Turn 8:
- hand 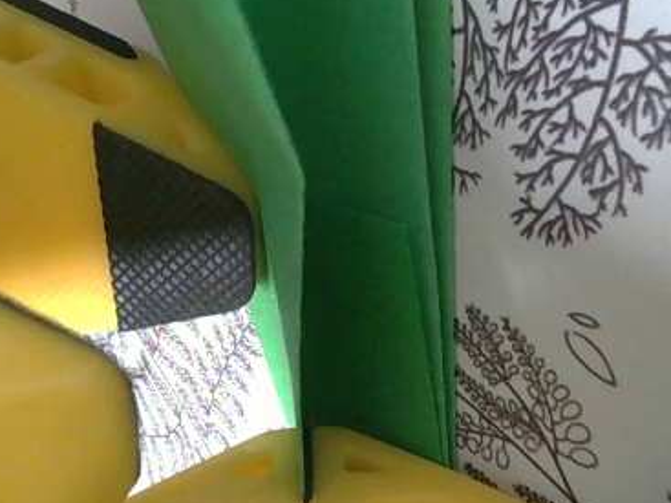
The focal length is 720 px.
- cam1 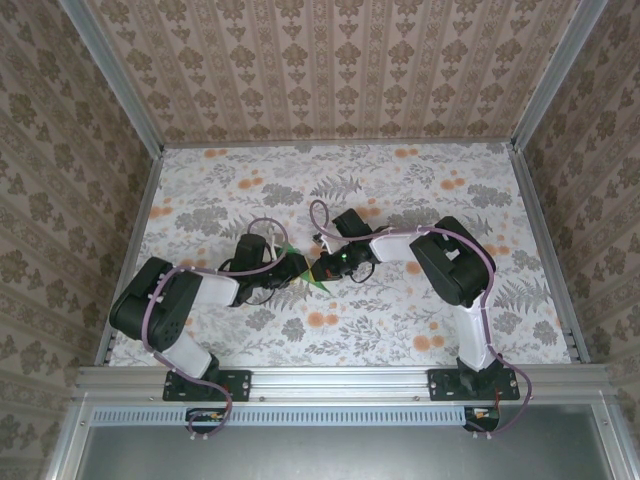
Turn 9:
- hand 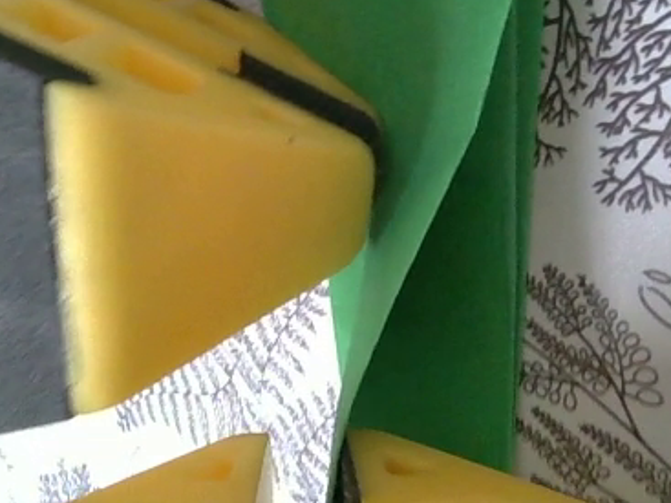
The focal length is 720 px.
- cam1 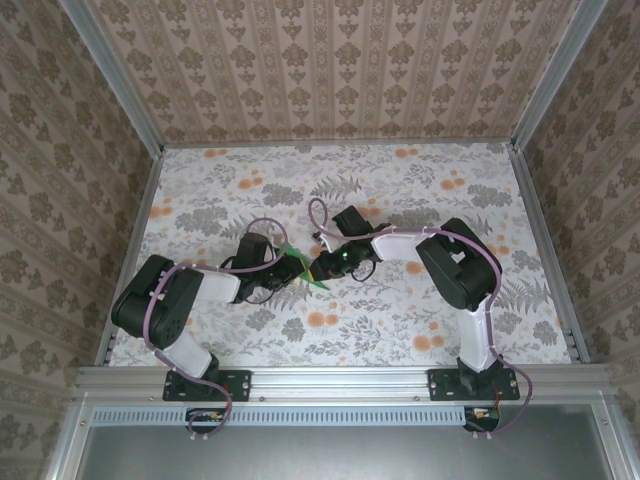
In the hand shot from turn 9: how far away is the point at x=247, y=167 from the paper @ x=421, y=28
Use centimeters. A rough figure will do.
3 centimetres
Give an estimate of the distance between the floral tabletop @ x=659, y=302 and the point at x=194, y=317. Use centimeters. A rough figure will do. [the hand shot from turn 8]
5 centimetres
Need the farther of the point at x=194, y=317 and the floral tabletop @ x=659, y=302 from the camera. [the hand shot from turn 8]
The point at x=194, y=317
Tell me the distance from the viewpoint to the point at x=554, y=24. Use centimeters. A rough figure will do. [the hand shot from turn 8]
7 centimetres
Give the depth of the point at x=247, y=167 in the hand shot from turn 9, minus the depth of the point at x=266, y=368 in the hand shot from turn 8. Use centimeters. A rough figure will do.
-4 centimetres
